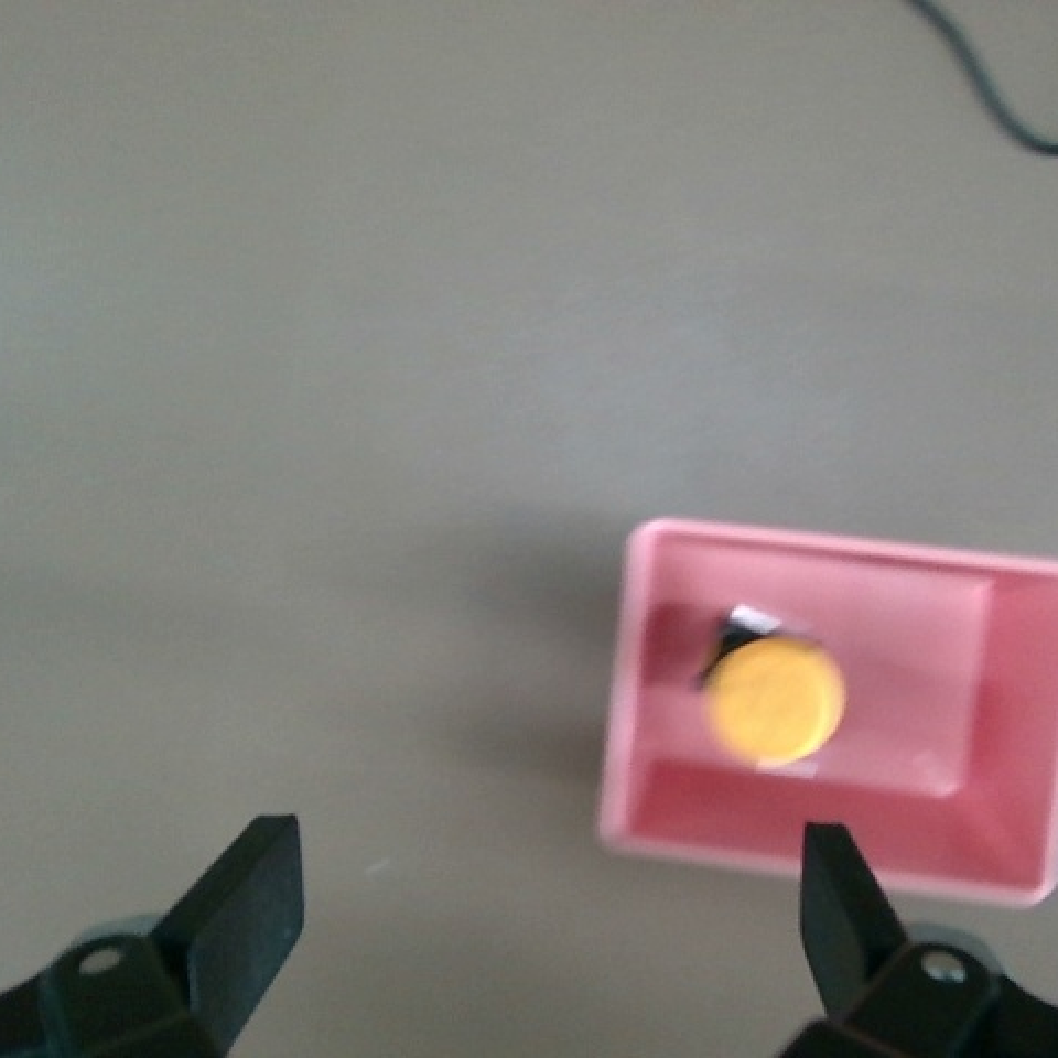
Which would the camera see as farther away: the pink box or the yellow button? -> the pink box
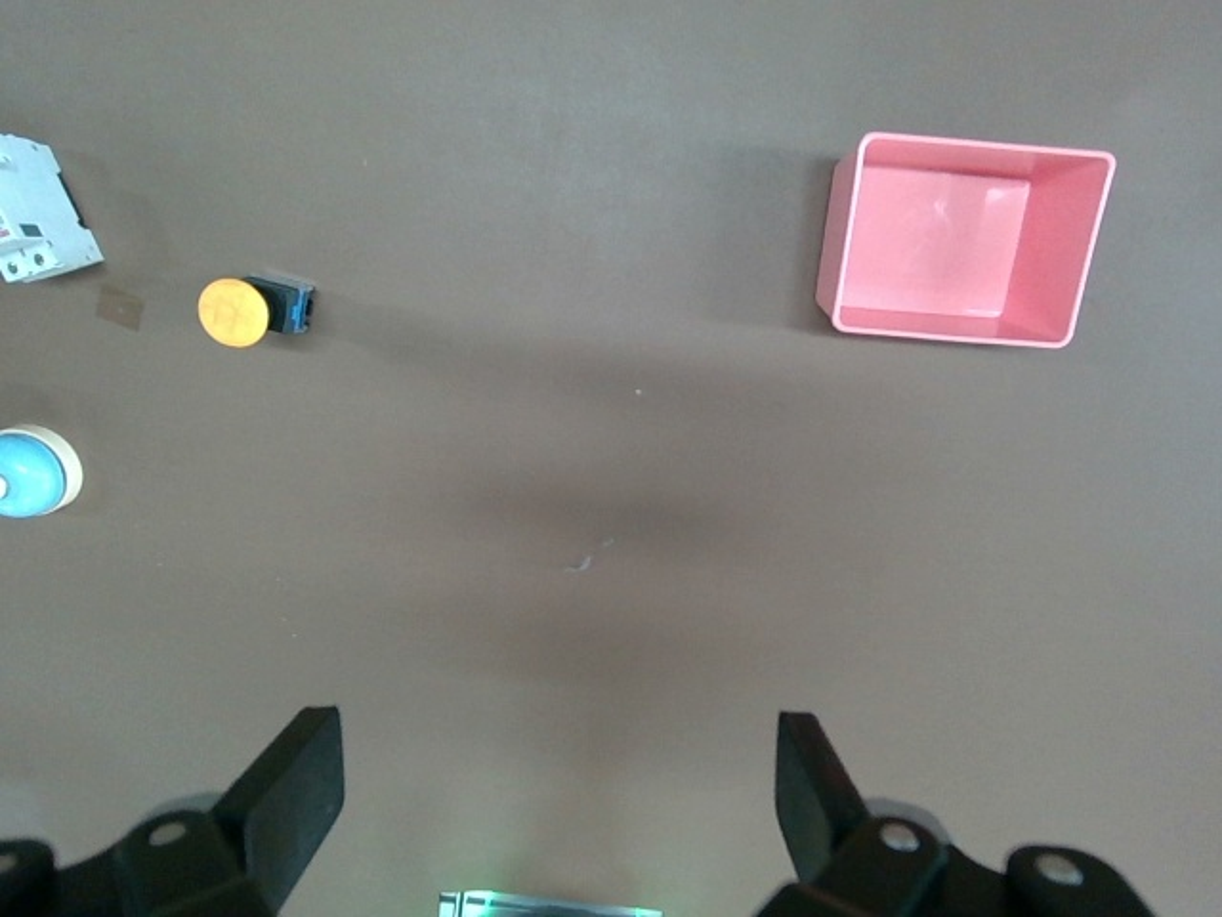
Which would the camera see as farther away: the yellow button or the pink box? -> the pink box
